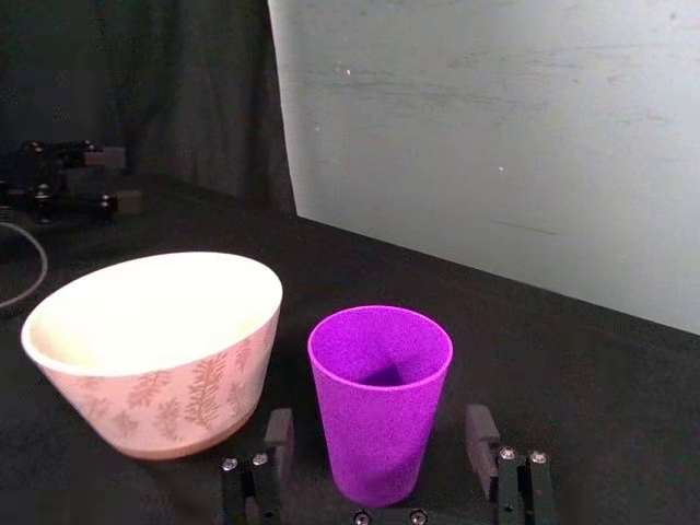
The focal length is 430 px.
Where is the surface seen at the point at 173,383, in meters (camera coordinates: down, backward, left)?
(0.054, -0.192, 0.079)

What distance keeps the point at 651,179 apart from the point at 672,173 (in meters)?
0.023

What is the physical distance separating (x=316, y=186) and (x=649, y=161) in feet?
2.065

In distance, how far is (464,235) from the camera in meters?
0.788

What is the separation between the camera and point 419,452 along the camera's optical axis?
20.2 cm

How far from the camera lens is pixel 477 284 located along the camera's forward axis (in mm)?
419

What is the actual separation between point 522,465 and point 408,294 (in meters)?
0.277

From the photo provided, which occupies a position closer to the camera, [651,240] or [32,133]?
[651,240]

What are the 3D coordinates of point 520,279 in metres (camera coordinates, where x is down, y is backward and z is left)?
(0.028, -0.747, -0.297)

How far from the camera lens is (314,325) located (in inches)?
14.47

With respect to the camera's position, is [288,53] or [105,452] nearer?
[105,452]

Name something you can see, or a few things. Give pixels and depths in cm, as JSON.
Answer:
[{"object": "dark curtain", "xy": [165, 98], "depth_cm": 83.3}]

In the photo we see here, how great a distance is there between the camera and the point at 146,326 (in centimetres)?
29.2

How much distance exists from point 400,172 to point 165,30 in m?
0.508

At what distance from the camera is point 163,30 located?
0.785m

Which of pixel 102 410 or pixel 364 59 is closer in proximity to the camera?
pixel 102 410

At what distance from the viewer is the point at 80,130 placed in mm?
752

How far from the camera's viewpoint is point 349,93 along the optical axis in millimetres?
837
